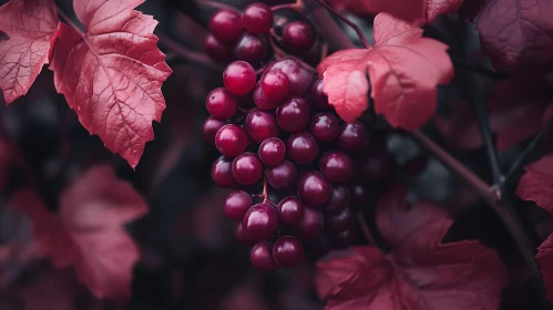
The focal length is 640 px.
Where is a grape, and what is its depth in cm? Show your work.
Position in the image: (295, 74)
Edge pixels: (277, 60), (308, 89)
Size in the image = sqrt((308 - 277)^2 + (89 - 60)^2) = 42 px
Actual size: about 1.8 cm
Depth = focal length * actual size / size in the image = 640 * 1.8 / 42 = 27.4 cm
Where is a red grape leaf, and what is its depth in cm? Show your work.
Position in the image: (91, 230)
Edge pixels: (72, 184), (119, 297)
Size in the image = sqrt((119 - 72)^2 + (297 - 184)^2) = 122 px
Actual size: about 6.9 cm
Depth = focal length * actual size / size in the image = 640 * 6.9 / 122 = 36.2 cm
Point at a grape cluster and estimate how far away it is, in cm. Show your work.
Position in the image: (285, 159)
Edge pixels: (249, 64), (300, 259)
Size in the image = sqrt((300 - 249)^2 + (259 - 64)^2) = 202 px
Actual size: about 8.7 cm
Depth = focal length * actual size / size in the image = 640 * 8.7 / 202 = 27.6 cm
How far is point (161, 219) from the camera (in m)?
0.43
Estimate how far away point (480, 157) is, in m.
0.36
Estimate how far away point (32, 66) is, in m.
0.27
